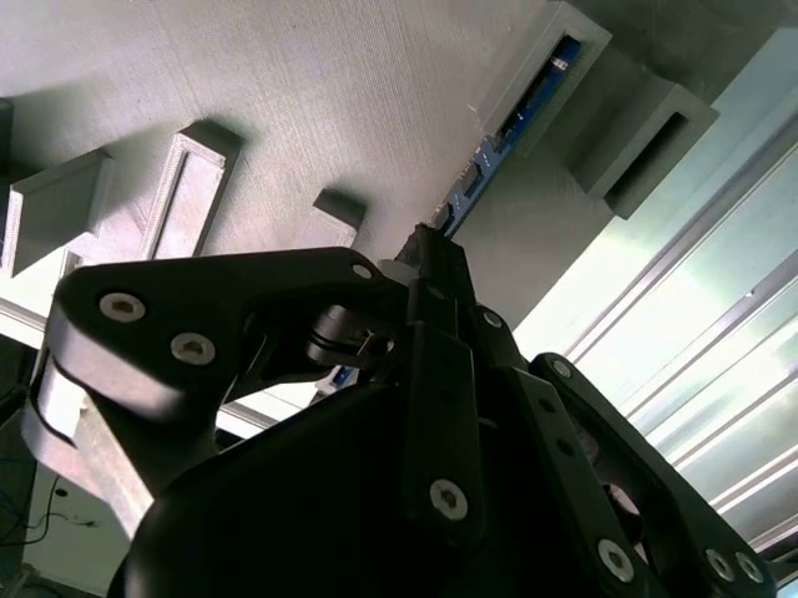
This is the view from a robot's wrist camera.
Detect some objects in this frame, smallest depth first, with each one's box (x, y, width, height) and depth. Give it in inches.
1. gray slotted block: [571, 74, 147, 144]; 5.0 in
2. gray slotted block: [473, 1, 139, 152]; 5.1 in
3. gray slotted block: [1, 151, 111, 126]; 6.0 in
4. gray rectangular block: [140, 122, 101, 137]; 6.2 in

